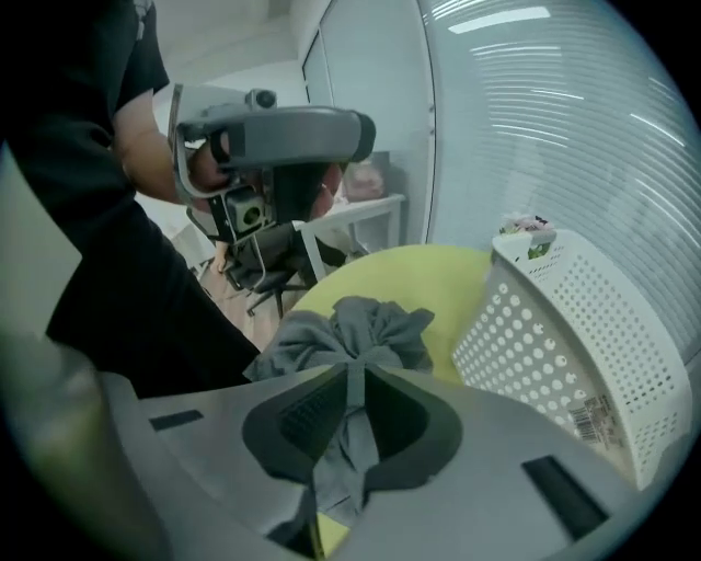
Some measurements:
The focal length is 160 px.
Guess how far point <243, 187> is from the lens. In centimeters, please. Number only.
11.4
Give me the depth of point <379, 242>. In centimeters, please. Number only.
132.0
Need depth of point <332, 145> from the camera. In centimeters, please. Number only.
6.2
